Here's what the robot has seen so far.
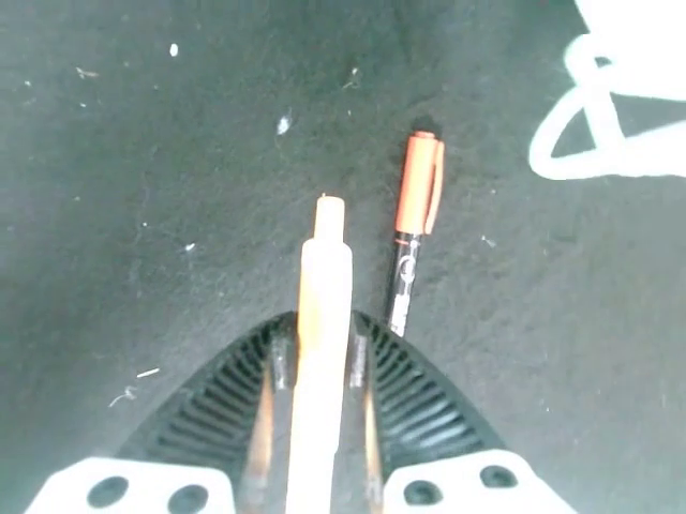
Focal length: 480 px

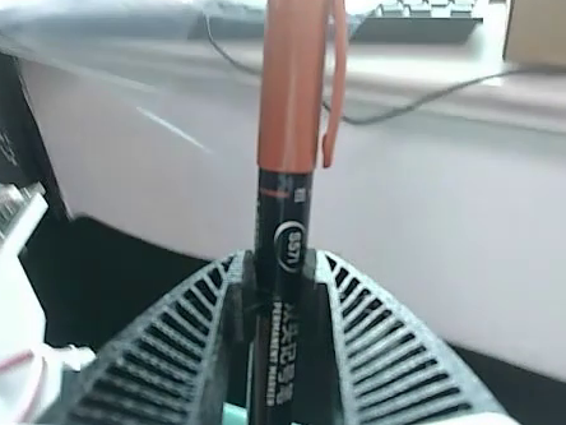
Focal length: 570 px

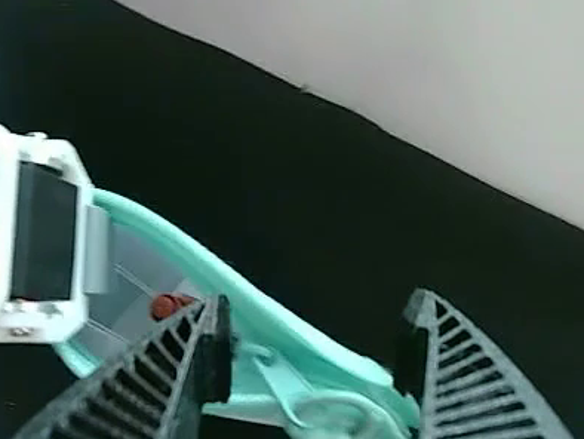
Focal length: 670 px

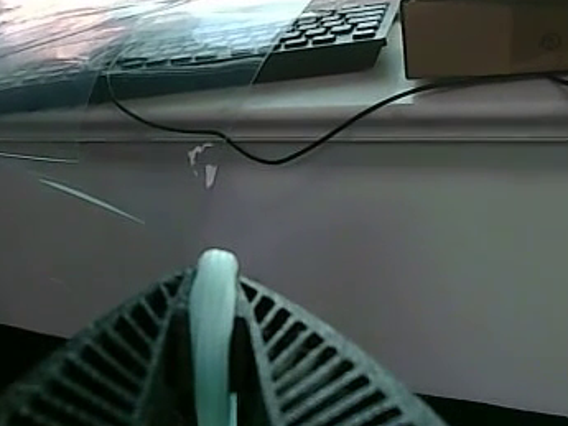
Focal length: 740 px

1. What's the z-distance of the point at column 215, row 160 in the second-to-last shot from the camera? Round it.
50 centimeters.
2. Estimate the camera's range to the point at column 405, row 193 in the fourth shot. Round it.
Somewhere near 58 centimeters.
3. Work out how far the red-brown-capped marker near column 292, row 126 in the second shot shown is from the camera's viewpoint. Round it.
About 12 centimeters from the camera.
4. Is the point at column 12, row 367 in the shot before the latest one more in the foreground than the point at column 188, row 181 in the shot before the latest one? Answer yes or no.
yes
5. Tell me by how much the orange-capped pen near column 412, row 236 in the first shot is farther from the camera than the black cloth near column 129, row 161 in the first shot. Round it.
3 centimeters more distance.
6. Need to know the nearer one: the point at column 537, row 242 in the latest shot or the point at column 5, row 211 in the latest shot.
The point at column 537, row 242 in the latest shot is in front.
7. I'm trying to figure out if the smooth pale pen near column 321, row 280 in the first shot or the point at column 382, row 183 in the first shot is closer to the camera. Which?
The smooth pale pen near column 321, row 280 in the first shot sits closer.
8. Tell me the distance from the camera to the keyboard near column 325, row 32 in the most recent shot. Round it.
62 centimeters from the camera.
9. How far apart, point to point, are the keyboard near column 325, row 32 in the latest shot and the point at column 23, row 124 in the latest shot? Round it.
29 centimeters or so.
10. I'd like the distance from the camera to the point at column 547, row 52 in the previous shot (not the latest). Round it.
43 centimeters from the camera.
